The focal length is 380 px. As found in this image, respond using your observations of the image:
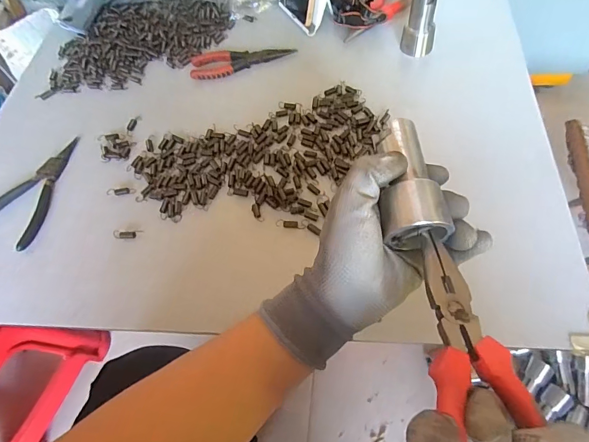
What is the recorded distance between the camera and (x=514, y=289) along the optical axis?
427 mm

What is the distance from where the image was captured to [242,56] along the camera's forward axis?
594 mm

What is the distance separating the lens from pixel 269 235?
0.45m

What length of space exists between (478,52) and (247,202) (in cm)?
41.5

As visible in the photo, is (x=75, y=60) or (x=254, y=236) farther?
(x=75, y=60)

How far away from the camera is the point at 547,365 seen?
0.71 m

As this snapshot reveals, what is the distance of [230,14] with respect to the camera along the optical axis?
0.64 metres

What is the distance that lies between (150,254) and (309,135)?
0.823 ft

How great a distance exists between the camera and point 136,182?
0.52 meters

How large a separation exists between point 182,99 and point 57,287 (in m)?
0.30

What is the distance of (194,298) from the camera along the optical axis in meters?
0.43

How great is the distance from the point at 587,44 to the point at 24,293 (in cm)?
119.8

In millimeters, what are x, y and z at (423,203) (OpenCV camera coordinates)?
(90, -12, 260)

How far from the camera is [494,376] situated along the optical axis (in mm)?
206

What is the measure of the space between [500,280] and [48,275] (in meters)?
0.53

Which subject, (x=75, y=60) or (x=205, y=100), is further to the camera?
(x=75, y=60)

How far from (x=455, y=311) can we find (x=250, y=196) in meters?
0.31

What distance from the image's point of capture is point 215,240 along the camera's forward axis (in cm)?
46.3

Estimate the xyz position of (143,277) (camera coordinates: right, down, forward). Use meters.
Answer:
(-0.172, 0.065, 0.455)

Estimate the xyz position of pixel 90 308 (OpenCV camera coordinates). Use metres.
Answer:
(-0.224, 0.096, 0.440)

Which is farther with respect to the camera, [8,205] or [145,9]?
[145,9]

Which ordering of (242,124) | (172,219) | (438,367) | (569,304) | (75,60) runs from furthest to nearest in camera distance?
(75,60) > (242,124) > (172,219) > (569,304) > (438,367)

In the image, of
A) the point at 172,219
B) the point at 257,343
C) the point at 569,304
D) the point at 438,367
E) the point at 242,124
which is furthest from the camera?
the point at 242,124
